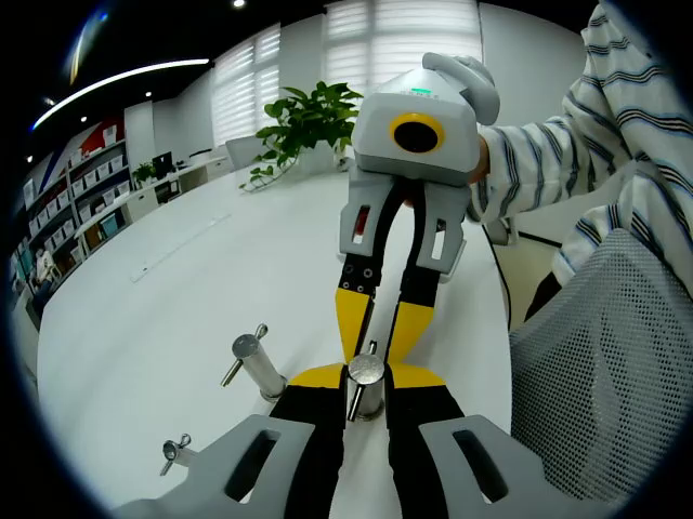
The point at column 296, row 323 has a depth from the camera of 22.3 cm.
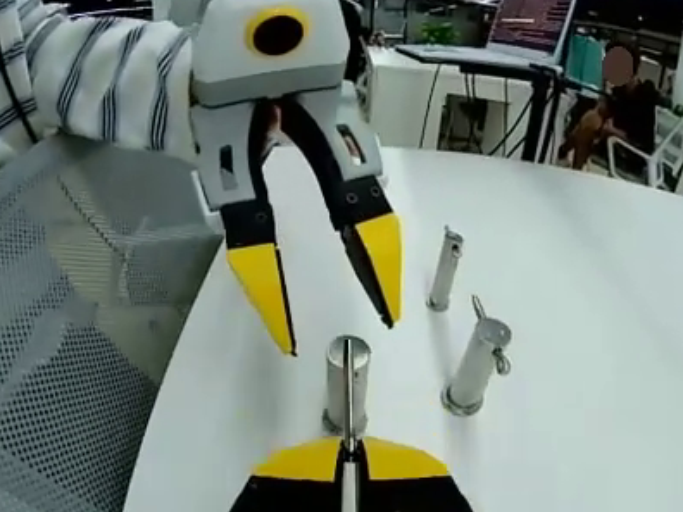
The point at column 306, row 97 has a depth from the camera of 18.0 cm.
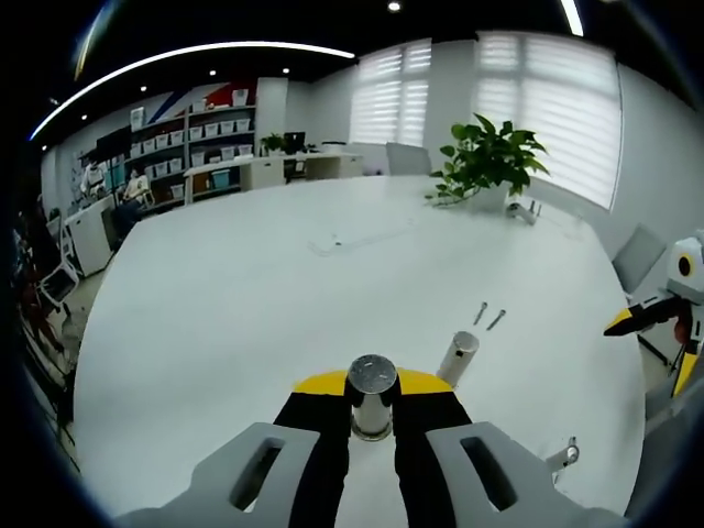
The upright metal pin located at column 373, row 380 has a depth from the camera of 9.2 cm.
